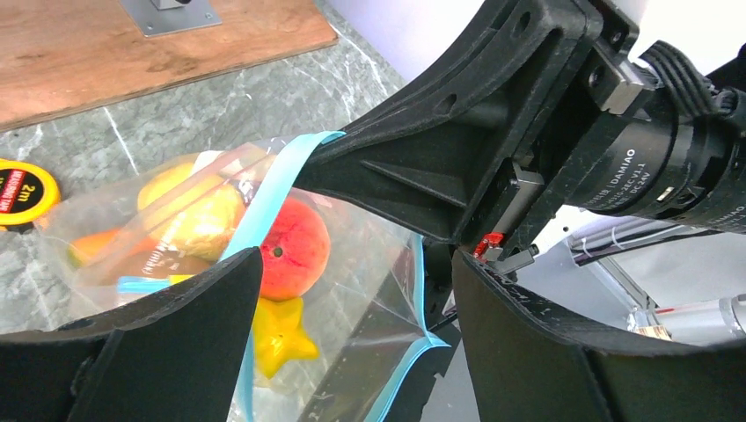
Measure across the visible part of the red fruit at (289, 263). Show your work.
Physical span ≈ 7.2 cm
Endpoints: (270, 299), (317, 212)
Span in pixels = √((317 − 270)² + (299 − 212)²) = 99 px
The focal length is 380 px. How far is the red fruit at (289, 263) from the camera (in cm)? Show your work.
Distance from the camera = focal length × physical span ÷ span in pixels = 380 × 7.2 ÷ 99 = 27.6 cm
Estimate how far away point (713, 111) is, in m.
0.12
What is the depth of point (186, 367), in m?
0.09
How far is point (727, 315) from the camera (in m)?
0.59
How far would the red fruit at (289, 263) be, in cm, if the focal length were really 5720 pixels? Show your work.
Distance from the camera = focal length × physical span ÷ span in pixels = 5720 × 7.2 ÷ 99 = 416.0 cm
